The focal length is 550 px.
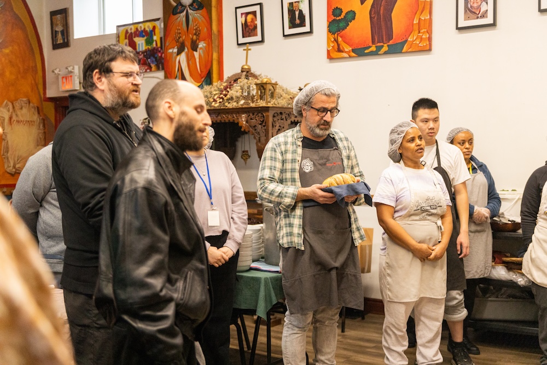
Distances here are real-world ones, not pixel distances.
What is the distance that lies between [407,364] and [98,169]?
2.57 m

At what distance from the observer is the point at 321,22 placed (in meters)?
5.98

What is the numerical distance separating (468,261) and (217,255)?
7.19ft

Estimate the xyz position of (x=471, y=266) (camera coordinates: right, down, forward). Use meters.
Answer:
(1.58, 0.67, 4.36)

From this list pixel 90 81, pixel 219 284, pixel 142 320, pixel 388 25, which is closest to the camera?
pixel 142 320

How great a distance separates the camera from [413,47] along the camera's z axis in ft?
17.9

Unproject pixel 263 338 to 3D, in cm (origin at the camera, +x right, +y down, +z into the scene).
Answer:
(-9, 140, 491)

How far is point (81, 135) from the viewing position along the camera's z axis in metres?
2.12

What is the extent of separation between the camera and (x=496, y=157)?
16.8 ft

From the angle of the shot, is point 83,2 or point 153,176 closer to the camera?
point 153,176

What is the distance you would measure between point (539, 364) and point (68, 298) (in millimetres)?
3601

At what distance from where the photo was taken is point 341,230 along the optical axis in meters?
3.48

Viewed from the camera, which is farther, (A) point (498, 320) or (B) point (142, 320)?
(A) point (498, 320)

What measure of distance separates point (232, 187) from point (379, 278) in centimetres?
125

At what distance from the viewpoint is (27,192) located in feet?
9.70

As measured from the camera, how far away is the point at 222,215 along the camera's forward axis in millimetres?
3416

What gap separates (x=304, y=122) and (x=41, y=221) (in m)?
1.71

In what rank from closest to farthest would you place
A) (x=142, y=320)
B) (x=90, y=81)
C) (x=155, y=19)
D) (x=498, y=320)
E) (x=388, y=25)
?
(x=142, y=320), (x=90, y=81), (x=498, y=320), (x=388, y=25), (x=155, y=19)

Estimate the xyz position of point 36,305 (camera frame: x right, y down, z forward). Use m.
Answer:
(-0.14, 0.07, 0.32)

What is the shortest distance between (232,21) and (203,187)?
3.82 m

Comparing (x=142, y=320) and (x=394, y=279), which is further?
(x=394, y=279)

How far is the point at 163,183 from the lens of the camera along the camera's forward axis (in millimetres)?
1773

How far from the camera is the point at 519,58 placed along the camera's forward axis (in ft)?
16.4
